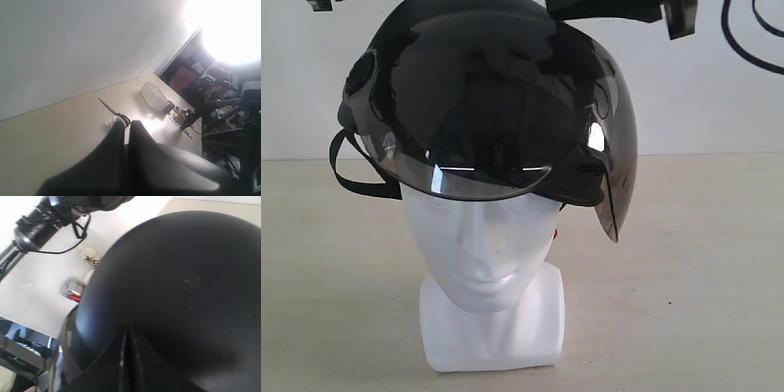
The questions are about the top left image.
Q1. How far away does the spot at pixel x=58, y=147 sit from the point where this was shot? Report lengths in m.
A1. 0.613 m.

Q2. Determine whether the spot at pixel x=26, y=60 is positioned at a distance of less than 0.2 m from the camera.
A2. Nope.

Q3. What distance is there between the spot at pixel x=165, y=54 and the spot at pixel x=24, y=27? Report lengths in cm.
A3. 162.9 cm.

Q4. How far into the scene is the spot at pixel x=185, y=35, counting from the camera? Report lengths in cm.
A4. 207.2 cm.

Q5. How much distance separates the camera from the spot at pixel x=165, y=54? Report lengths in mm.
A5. 1921 mm.

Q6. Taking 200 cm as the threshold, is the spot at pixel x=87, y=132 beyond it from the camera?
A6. Nope.

